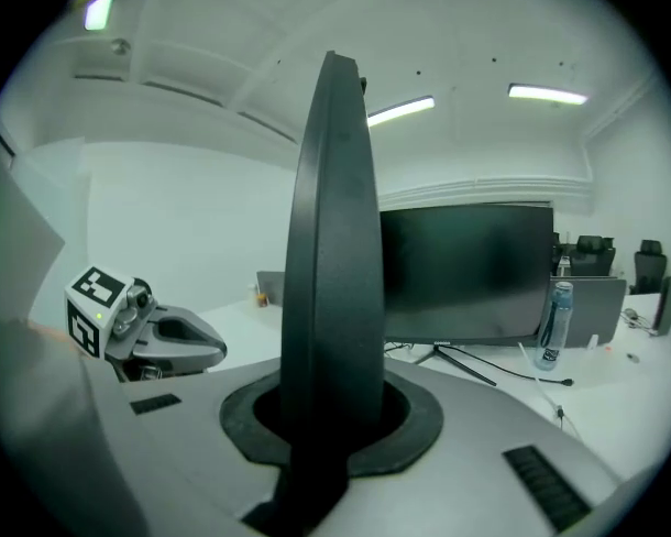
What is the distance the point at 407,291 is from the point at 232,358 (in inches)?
27.15

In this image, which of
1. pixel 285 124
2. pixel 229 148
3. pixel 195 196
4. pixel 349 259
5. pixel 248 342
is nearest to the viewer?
pixel 349 259

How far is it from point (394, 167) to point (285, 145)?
2.148 m

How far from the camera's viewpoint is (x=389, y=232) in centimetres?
39.6

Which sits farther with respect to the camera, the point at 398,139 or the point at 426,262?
the point at 398,139

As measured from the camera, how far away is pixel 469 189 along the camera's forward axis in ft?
7.384

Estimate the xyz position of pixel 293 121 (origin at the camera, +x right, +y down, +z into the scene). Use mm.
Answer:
(-776, -2692, 2412)

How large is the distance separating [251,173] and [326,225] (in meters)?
2.695

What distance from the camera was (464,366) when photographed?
37.7 centimetres

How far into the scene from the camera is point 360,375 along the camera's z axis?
0.197 feet

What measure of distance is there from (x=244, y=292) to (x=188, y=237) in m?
0.927

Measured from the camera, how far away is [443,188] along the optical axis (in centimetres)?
248.2

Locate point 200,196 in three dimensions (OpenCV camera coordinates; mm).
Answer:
(-1555, -834, 1522)

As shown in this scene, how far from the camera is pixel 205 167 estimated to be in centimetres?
152.8

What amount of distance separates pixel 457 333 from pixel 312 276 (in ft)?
1.617

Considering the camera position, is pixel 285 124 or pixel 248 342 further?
pixel 285 124

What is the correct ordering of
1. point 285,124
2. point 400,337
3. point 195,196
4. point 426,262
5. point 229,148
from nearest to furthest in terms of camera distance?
1. point 426,262
2. point 400,337
3. point 195,196
4. point 229,148
5. point 285,124

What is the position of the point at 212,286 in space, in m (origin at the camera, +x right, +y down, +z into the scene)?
(-1.390, 0.205, 1.630)

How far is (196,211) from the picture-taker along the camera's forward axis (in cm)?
149.0

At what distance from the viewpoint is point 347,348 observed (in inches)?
2.43

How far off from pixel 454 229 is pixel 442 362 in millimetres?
415

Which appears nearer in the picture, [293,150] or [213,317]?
[213,317]

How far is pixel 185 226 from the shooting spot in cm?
139.7
